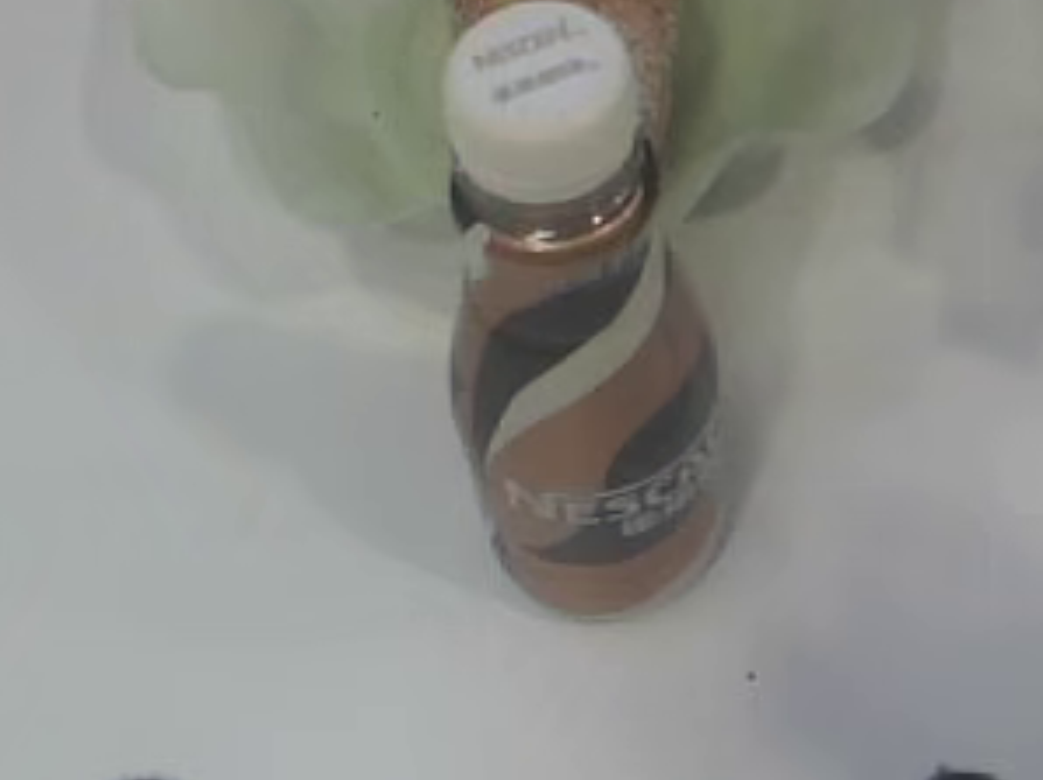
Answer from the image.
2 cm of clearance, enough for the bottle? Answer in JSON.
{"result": false}

